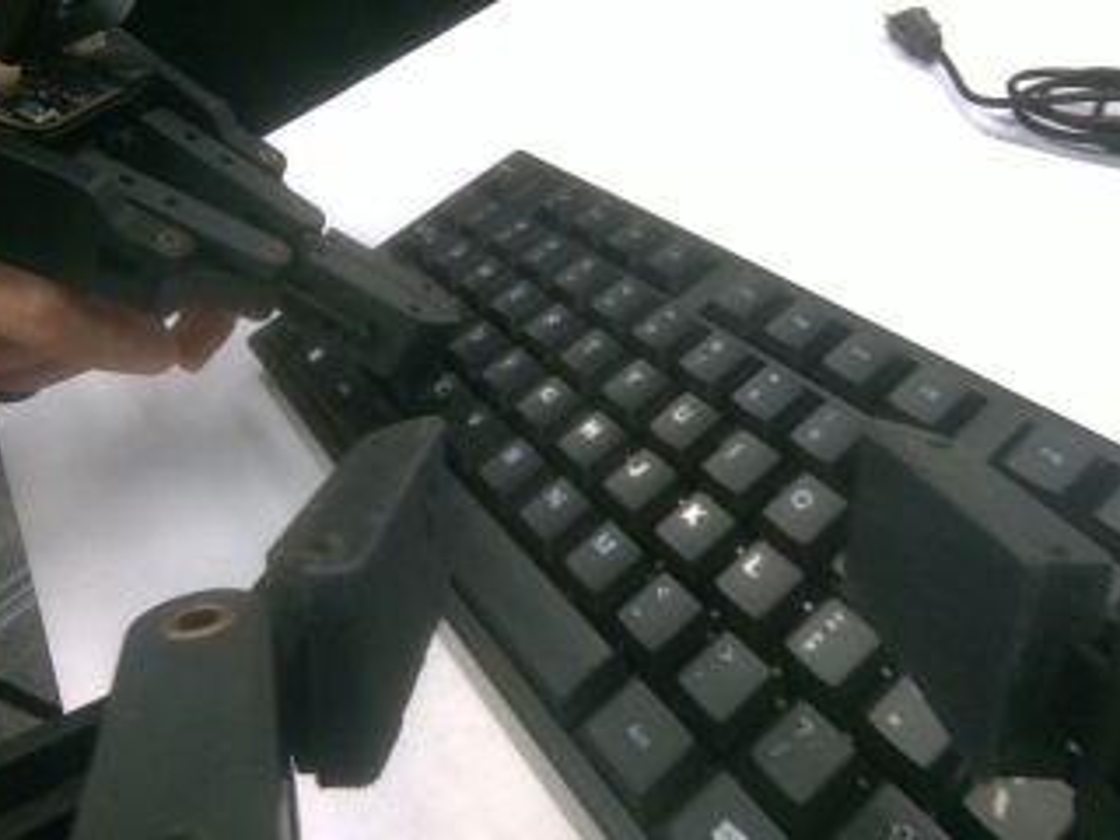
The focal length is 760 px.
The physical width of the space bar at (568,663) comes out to 1.7 cm.
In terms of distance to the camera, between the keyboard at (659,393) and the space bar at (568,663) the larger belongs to the keyboard.
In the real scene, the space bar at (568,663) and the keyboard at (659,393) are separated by 7.3 cm, point to point.
